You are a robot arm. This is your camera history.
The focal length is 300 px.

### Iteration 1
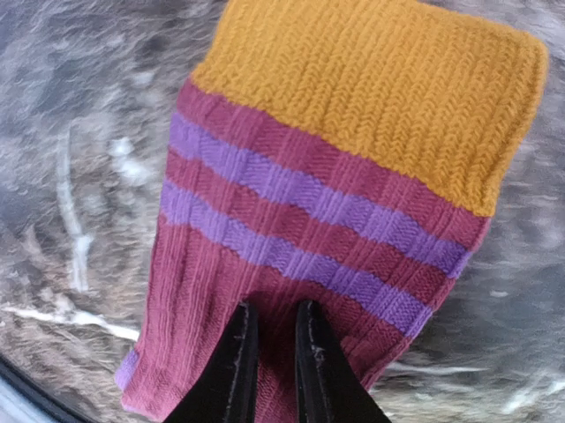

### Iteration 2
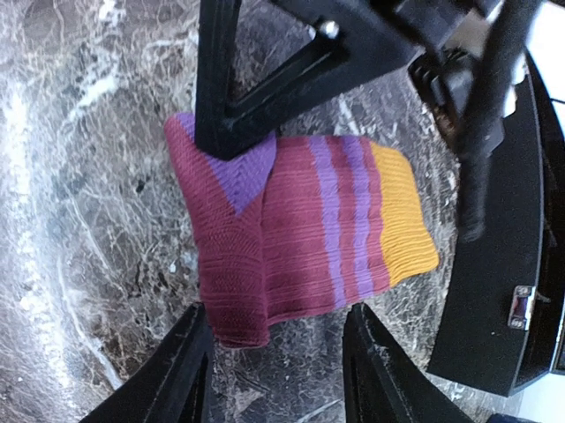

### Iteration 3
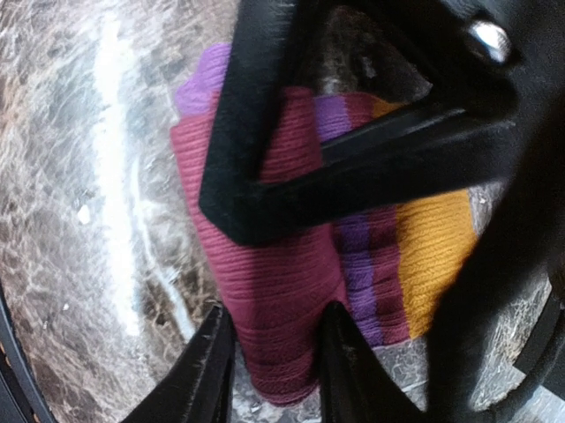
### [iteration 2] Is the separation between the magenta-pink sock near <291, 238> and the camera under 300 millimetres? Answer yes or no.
yes

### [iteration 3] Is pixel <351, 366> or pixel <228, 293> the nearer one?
pixel <351, 366>

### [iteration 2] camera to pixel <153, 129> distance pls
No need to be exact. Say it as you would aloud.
one hundred fifteen millimetres

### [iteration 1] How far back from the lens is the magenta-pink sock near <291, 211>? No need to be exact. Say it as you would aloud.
seventy-three millimetres

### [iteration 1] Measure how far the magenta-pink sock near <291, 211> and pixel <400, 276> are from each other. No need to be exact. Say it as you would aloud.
thirty-two millimetres

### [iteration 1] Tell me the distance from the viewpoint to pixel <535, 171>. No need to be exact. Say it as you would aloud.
sixty-eight millimetres

